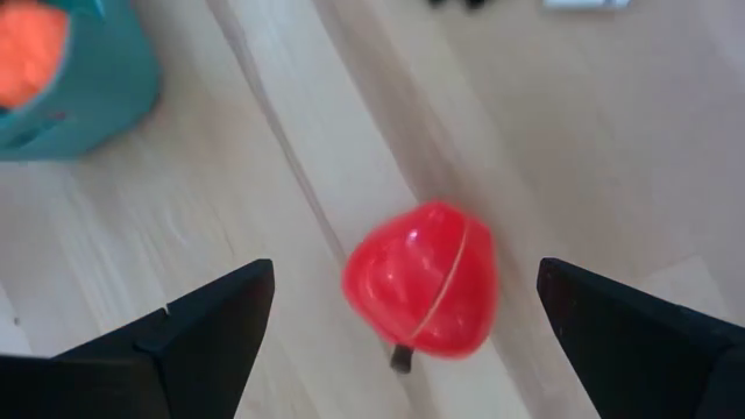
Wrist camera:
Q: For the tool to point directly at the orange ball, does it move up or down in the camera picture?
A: up
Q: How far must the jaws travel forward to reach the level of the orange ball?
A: about 8.6 cm
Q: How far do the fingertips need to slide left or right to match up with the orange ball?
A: left: 16.2 cm
